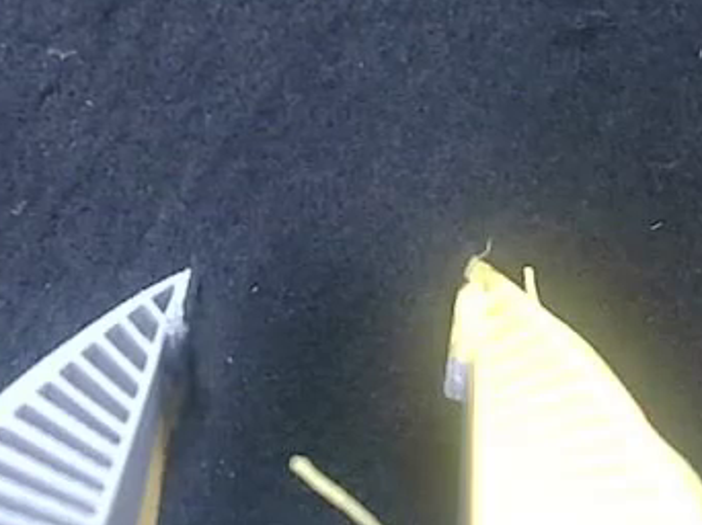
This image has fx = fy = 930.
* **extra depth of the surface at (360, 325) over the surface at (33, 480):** 0.07 meters
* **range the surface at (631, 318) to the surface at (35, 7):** 0.12 meters
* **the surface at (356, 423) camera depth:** 0.17 meters
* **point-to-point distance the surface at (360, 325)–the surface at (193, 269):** 0.03 meters
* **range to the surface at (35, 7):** 0.16 meters
